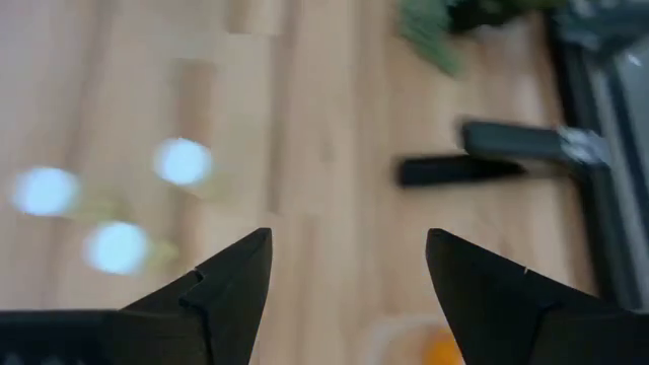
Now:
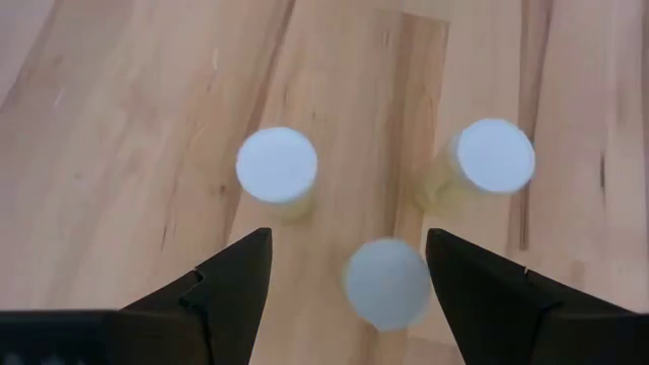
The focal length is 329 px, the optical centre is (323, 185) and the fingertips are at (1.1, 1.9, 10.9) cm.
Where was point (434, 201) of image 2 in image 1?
[206, 192]
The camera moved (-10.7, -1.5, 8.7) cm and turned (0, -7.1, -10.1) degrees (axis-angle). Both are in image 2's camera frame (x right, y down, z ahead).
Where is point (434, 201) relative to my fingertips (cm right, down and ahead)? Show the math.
Same point in image 1: (206, 192)
Lens distortion: small
With the camera's turn undone = (206, 192) rotated by (0, 7.1, 10.1) degrees = (251, 175)
Disparity in x = 251 - 434 = -183 px
Pixels from centre = 251 - 323 = -72 px
Depth = (focal length * move right - pixels from centre * move ahead) / disparity = (329 * (-10.7) - (-72) * 8.7) / (-183) = (-3520.3 - (-626.4)) / (-183) = -2893.9 / (-183) = 15.8 cm
Right of the camera = (x - centre x) * depth / focal length = (434 - 323) * 15.8 / 329 = 5.3 cm
Down from the camera = (y - centre y) * depth / focal length = (201 - 185) * 15.8 / 329 = 0.8 cm
Offset = (right, down, depth) - fingertips = (5.3, 0.8, 15.8) - (1.1, 1.9, 10.9) = (4.2, -1.1, 4.9) cm
Between the fingers? no
